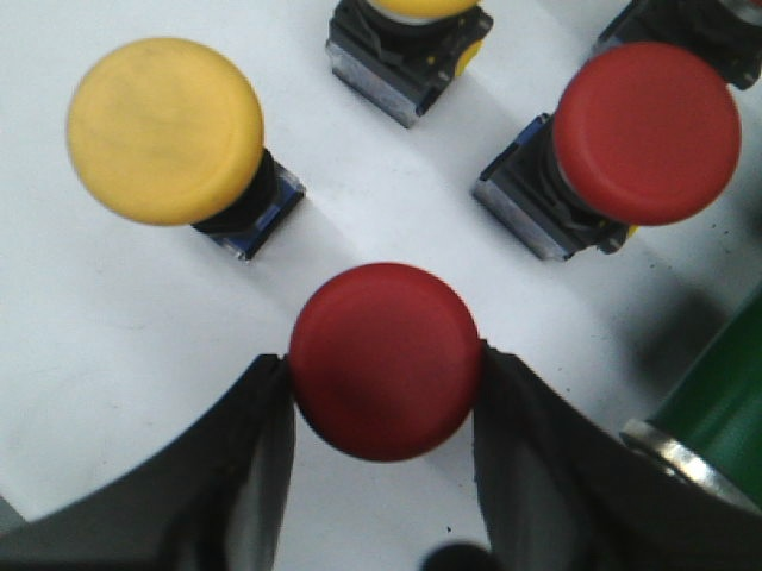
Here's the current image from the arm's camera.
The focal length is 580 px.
In this image, is the yellow button seen at x=166, y=129 narrower than 2 cm?
No
How far does the camera sit from the yellow button seen at x=166, y=129 in cm? Just the number.
11.5
